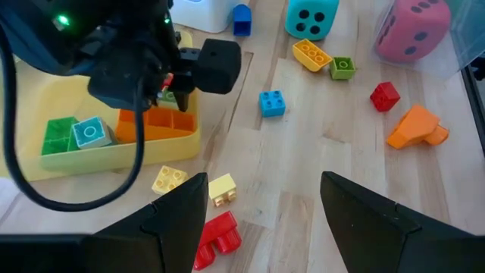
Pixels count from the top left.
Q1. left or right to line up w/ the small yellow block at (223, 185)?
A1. I'd say left.

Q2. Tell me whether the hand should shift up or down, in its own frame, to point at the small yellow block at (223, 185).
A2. Go down.

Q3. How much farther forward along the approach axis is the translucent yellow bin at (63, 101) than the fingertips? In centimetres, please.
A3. Around 27.2 centimetres forward.

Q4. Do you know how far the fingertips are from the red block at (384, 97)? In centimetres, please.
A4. I estimate 33.1 centimetres.

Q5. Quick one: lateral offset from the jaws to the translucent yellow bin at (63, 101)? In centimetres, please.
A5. 28.9 centimetres to the left, approximately.

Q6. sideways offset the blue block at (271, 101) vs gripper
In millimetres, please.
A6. My estimate is 28 millimetres to the right.

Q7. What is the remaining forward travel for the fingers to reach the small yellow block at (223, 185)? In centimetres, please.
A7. About 15.1 centimetres along the axis.

